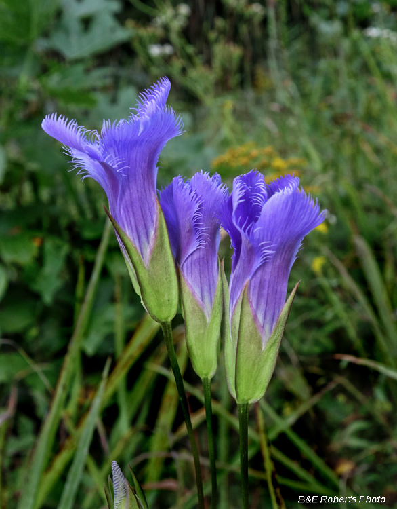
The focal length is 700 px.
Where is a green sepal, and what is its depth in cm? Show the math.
Pixel: (227, 337)
Opposite edges: (222, 260), (234, 398)
Size in the image = sqrt((234 - 222)**2 + (398 - 260)**2) = 139 px
Actual size ~ 3.4 cm
Depth = focal length * actual size / size in the image = 700 * 3.4 / 139 = 17.1 cm
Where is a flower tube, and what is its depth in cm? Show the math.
Pixel: (131, 189)
Opposite edges: (117, 122), (162, 322)
Size in the image = sqrt((162 - 117)**2 + (322 - 122)**2) = 205 px
Actual size ~ 4.9 cm
Depth = focal length * actual size / size in the image = 700 * 4.9 / 205 = 16.7 cm
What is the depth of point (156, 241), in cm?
16.7
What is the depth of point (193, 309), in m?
0.173
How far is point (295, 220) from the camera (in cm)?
16.5
